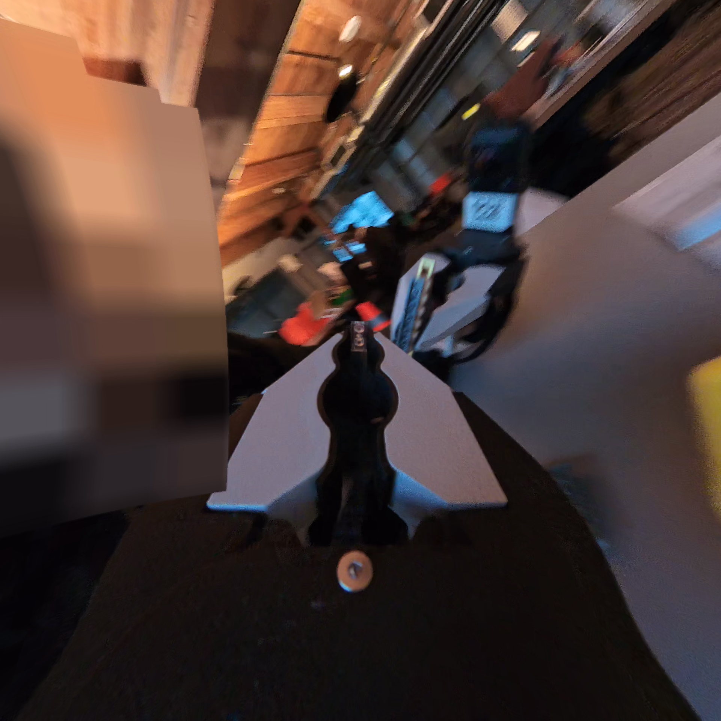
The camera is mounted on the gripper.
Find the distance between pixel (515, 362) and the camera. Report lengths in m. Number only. 0.321
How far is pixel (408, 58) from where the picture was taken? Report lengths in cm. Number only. 486.2
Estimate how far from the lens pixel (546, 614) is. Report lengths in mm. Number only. 45
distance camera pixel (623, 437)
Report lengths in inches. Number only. 7.4
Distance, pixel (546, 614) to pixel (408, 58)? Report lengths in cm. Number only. 691.1
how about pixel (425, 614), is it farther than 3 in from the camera no
